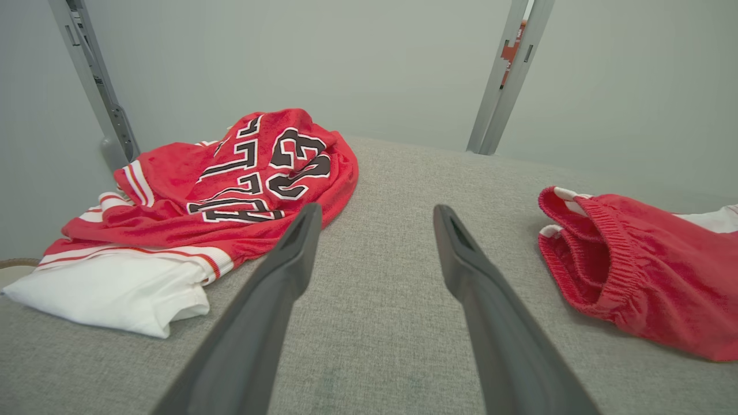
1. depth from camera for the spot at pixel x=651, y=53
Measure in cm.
55.3
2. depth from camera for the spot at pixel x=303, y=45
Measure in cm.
62.9
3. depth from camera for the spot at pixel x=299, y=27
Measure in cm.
61.0
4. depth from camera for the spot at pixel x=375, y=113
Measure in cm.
70.0
